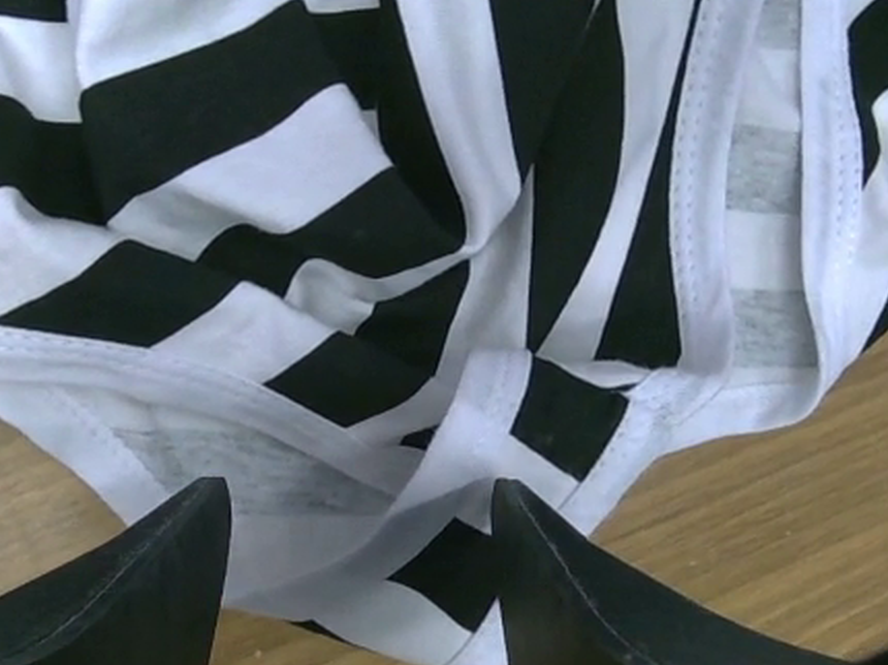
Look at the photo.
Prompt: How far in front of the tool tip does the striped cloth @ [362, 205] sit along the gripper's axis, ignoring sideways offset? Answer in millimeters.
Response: 39 mm

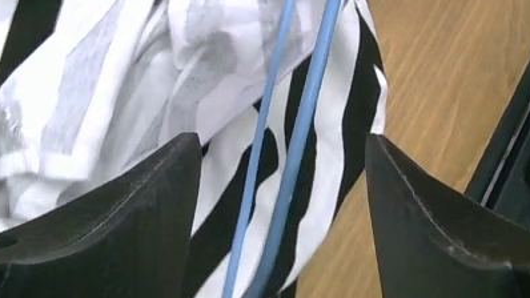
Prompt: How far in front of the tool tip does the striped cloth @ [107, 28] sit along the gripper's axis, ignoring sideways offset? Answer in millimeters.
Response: 106 mm

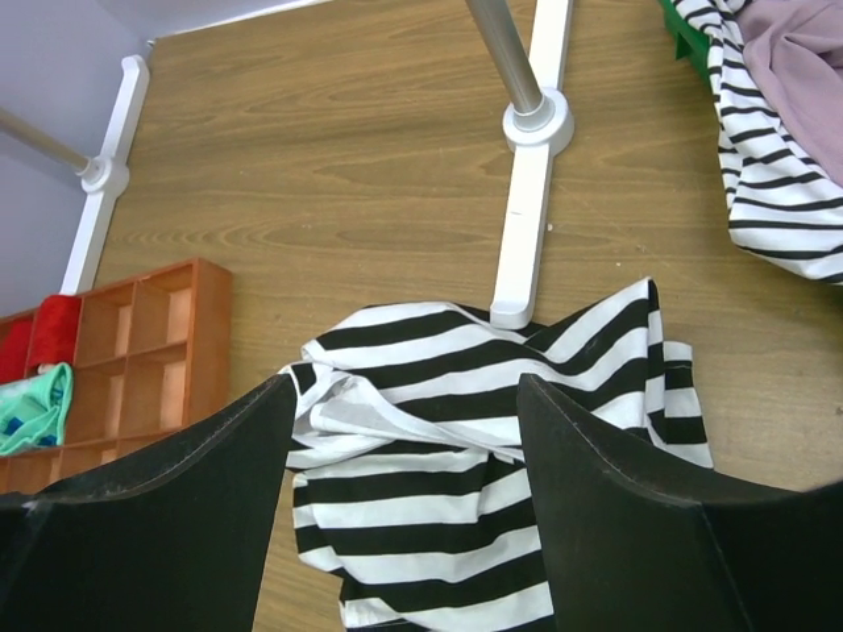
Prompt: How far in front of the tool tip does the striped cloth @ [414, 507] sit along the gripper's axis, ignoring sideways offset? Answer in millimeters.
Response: 52 mm

